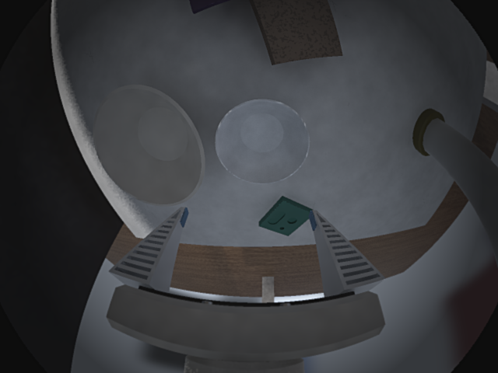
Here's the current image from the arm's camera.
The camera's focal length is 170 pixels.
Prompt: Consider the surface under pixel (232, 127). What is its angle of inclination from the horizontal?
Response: 53°

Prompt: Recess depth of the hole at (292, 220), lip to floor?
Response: 0.5 centimeters

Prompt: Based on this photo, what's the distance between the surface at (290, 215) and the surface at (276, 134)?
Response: 16.0 centimeters

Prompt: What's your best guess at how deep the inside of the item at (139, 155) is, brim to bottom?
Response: 6.0 centimeters

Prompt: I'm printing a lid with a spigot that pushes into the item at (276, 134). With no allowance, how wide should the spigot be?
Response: 10.4 centimeters

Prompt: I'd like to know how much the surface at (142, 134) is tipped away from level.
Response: 0°

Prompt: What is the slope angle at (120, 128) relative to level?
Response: 57°

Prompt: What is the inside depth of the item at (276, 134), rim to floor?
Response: 4.0 centimeters

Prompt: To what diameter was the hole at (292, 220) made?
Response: 1.9 centimeters

